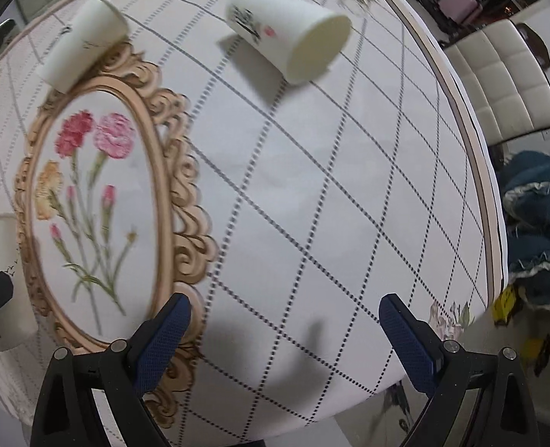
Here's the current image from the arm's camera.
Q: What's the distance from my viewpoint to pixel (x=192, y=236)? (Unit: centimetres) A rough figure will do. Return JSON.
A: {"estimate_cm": 16}
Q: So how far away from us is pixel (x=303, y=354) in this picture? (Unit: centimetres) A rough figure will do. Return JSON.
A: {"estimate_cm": 17}
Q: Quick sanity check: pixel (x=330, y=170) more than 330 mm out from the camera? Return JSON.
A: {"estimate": false}
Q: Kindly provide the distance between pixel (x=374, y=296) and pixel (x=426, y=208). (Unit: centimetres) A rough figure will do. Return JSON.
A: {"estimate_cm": 10}
